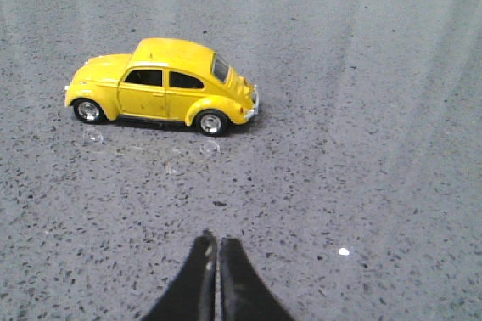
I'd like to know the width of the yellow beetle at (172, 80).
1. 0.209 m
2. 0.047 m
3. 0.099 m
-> 2. 0.047 m
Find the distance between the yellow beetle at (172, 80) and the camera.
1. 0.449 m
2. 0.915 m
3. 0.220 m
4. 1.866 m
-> 3. 0.220 m
